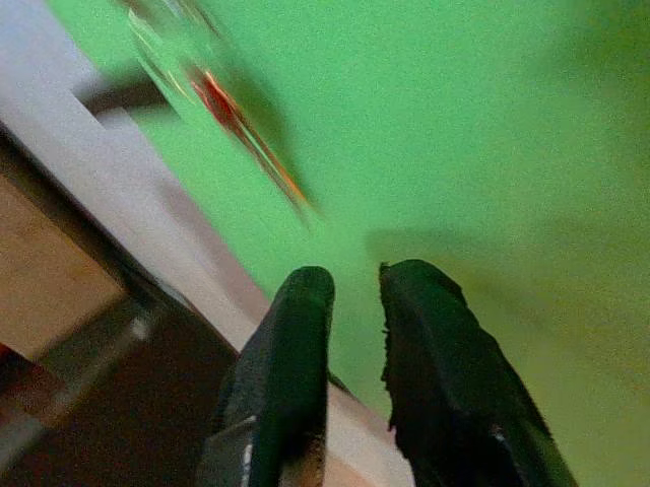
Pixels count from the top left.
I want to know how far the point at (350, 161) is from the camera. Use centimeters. 9.4
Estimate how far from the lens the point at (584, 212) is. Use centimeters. 6.5
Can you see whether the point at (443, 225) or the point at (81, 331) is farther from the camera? point at (81, 331)
